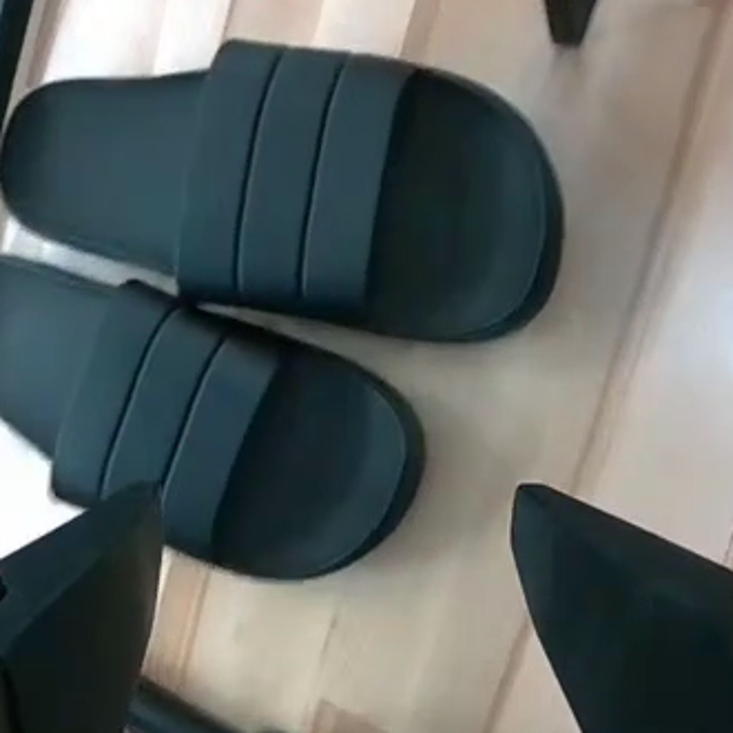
In the real world, how wide is the strap near (295, 102) in inches? Number only.
Answer:
2.9
Does a 9 inches opening suffice to grasp the black slide near (315, 180) across its width? Reply YES or NO.
Answer:
YES.
please estimate depth for the black slide near (315, 180)
(in inches) Number only.
Answer:
10.6
Checking: how far is the strap near (295, 102) from my camera right now in inches? Number only.
Answer:
10.8
